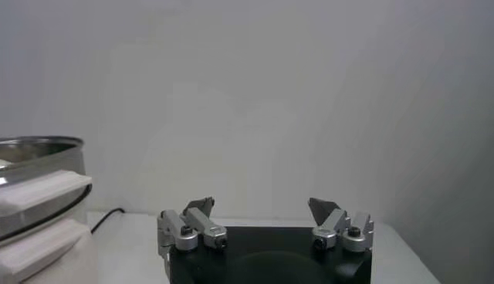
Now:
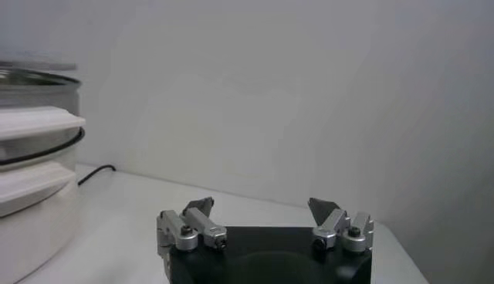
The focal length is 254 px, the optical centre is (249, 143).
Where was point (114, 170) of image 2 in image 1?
[123, 212]
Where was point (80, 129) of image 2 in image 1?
[87, 185]
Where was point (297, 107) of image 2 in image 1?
[284, 127]
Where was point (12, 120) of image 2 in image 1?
[30, 192]
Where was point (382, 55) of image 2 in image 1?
[352, 67]
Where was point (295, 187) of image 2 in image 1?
[295, 202]
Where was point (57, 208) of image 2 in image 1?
[75, 260]
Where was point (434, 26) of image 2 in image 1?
[393, 35]
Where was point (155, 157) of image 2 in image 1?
[160, 193]
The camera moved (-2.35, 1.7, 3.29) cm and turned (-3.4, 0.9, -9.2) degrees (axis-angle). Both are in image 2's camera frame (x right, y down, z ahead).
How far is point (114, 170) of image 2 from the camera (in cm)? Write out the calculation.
In image 1: (123, 212)
Lens distortion: small
With the camera's turn undone = (123, 212) rotated by (3.4, -0.9, 9.2) degrees = (111, 175)
Parallax in y = 175 - 170 = 5 px, too small to triangulate
Depth by eye ≈ 60.5 cm
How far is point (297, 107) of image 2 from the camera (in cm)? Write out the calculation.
In image 1: (284, 127)
Lens distortion: small
With the camera's turn undone = (284, 127) rotated by (3.4, -0.9, 9.2) degrees = (283, 117)
Parallax in x = 283 - 297 = -14 px
Pixels from centre = 283 - 249 = 34 px
Depth = (focal length * move right - pixels from centre * move ahead) / parallax = (254 * (-2.35) - 34 * 3.29) / (-14) = (-596.9 - 111.86) / (-14) = -708.76 / (-14) = 50.6 cm
